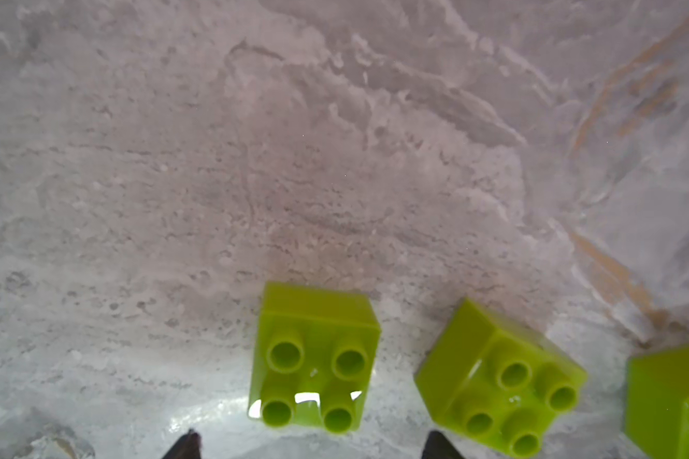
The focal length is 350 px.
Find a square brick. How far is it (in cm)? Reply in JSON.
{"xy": [314, 356], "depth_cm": 9.0}
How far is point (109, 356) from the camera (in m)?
0.111
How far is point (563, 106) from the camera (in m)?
0.094
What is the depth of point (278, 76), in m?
0.089
